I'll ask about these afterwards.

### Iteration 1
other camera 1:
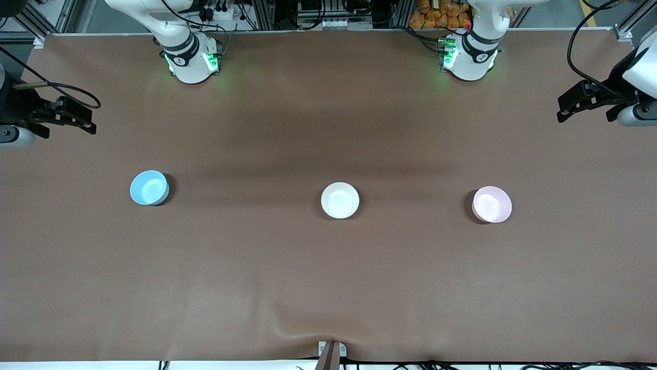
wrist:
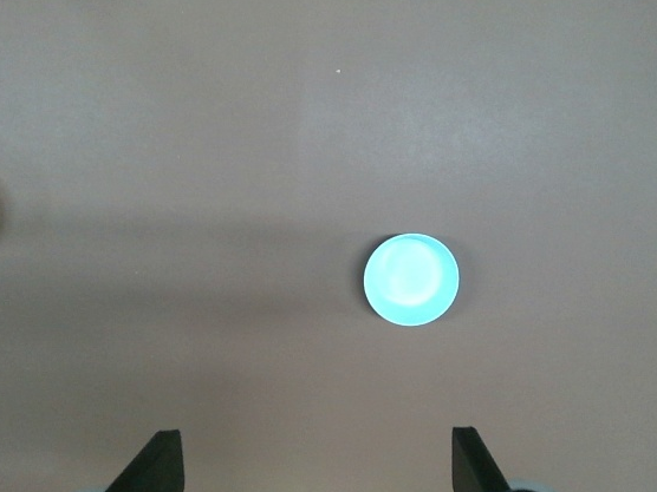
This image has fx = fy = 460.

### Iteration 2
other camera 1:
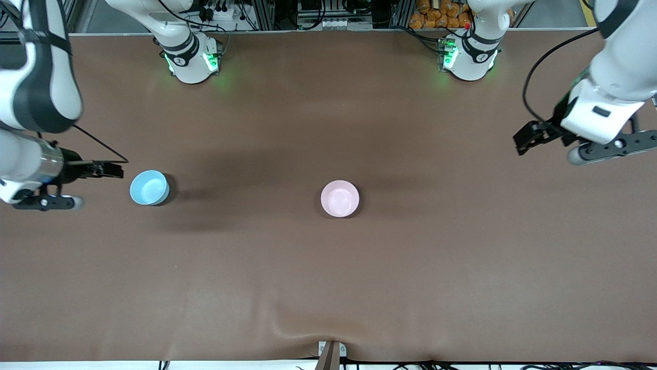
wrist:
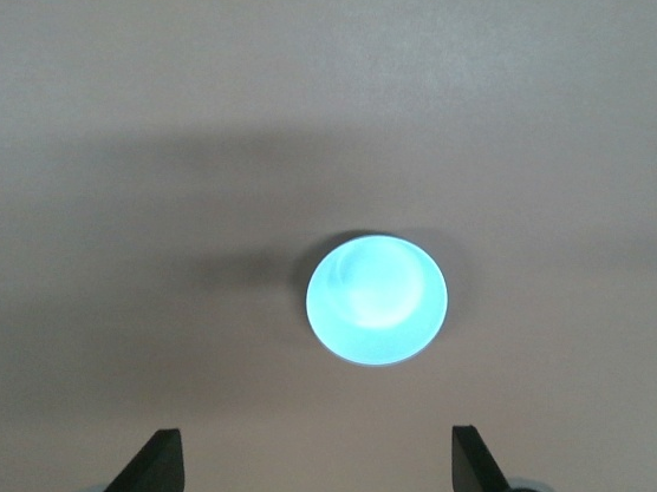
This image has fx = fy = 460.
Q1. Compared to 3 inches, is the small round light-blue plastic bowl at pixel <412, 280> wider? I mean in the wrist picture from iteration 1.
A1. Yes

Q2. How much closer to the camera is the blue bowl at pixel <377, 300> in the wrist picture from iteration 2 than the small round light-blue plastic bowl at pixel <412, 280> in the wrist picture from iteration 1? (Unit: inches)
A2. 7.2 inches

